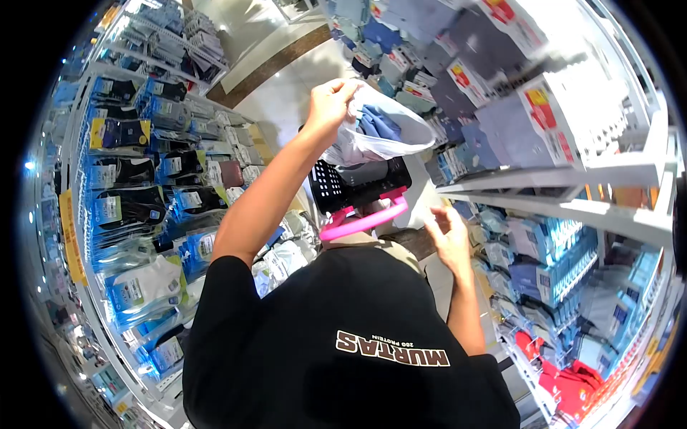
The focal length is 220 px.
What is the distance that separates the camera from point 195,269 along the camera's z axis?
18.56 inches

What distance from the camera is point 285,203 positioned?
318 mm

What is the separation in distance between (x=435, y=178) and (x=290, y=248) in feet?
2.54

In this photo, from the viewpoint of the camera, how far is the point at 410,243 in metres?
1.40

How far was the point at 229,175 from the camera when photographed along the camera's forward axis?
0.81 m

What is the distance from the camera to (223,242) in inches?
10.81

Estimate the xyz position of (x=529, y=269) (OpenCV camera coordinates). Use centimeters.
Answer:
(49.1, 11.6, 47.6)

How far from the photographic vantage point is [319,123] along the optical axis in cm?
28.0

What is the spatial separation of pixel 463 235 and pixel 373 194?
1169mm

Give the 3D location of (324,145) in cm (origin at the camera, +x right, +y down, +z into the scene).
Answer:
(-5.0, -12.5, 31.1)

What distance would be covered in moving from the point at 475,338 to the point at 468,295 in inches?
3.91

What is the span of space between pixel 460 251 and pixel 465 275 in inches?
1.94

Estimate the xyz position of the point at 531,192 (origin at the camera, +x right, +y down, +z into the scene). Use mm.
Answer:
(593, -127, 568)

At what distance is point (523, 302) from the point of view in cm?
59.9

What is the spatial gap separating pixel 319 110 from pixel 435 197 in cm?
133.4

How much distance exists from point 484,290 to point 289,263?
58.42 inches

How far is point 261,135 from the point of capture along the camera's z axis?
1550 mm

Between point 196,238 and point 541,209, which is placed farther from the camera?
point 196,238

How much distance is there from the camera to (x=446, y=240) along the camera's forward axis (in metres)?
0.40

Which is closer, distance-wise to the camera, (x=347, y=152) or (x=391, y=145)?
(x=391, y=145)
